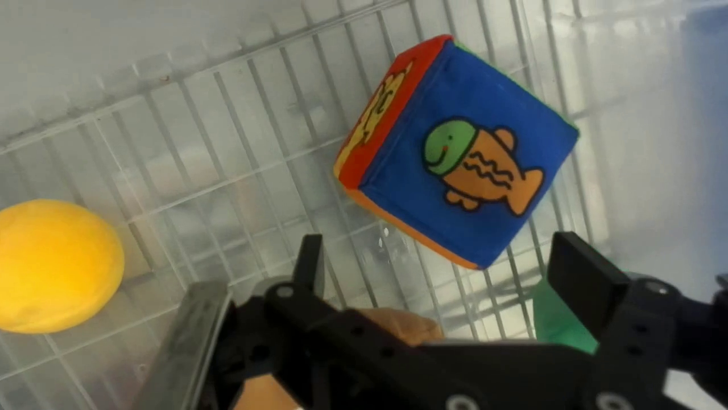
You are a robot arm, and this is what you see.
How far away does the point at (388, 290) sit from the point where this was shot? Tell me briefly.
I'd estimate 28.1 cm.

Depth estimate for the point at (1, 347), please. Tell me briefly.
It's about 25.0 cm away.

From the camera, how far is the point at (85, 377)? Tell me briefly.
Depth: 26.2 cm.

Need depth of the point at (149, 50) from the camera. Tell me briefly.
Somewhere near 22.6 cm.

What's the camera depth reading for the point at (566, 39)? Tell me briefly.
About 25.7 cm from the camera.

How far is the point at (149, 50) away from the point at (85, 377)? Tell me briefly.
Roughly 20.4 cm in a straight line.

Determine whether the point at (61, 337) is positioned farther from the camera than the point at (85, 40).
Yep

The point at (388, 290) to the point at (61, 337), how far? Tell me briefly.
My estimate is 20.3 cm.

